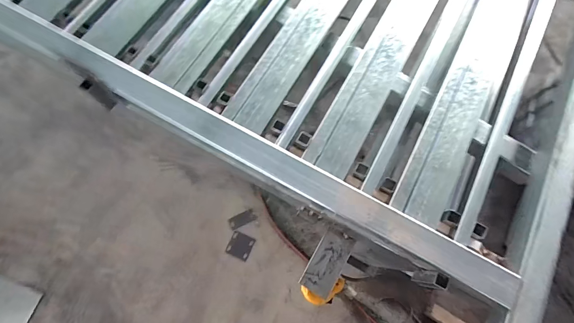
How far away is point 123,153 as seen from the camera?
1.410 meters

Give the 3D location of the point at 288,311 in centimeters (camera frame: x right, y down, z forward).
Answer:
(0.6, 60.3, 122.6)

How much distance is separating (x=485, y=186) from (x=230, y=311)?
42.43 inches

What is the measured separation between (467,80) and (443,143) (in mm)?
148

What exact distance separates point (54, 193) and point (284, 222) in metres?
1.012

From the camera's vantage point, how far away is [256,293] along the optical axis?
124.8 cm

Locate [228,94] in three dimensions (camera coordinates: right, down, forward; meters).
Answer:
(-0.107, -0.121, 0.552)

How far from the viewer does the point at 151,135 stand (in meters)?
1.414

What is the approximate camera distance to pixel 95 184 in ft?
4.494

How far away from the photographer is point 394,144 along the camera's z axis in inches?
20.82

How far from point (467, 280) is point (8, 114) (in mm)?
1909

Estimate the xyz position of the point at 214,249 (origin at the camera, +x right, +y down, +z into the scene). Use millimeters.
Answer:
(-311, 379, 1304)

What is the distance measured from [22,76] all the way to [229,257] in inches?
52.47

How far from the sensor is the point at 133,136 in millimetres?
1421

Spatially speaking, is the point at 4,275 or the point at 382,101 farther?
the point at 4,275

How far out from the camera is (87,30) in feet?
1.957

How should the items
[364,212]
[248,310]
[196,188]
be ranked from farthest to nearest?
[196,188], [248,310], [364,212]

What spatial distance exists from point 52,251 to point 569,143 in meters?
1.693

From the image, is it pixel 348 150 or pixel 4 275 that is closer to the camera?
pixel 348 150

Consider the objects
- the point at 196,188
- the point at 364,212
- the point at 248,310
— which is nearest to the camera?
the point at 364,212

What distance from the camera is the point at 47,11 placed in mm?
606

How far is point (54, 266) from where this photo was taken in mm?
1243

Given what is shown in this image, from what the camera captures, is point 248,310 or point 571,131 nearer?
point 571,131
